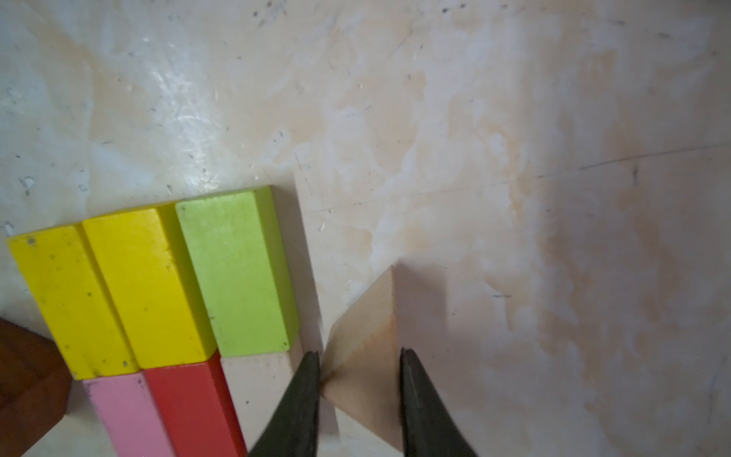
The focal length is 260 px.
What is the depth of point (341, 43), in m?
0.089
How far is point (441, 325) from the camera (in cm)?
11.4
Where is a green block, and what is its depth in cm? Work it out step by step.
Location: (237, 273)
Edges: (222, 194), (258, 354)
Span in pixels = √((258 − 222)² + (354 − 194)²) = 164 px
Actual span ≈ 6.2 cm
Depth = focal length × actual span ÷ span in pixels = 260 × 6.2 ÷ 164 = 9.8 cm
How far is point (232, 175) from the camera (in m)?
0.102
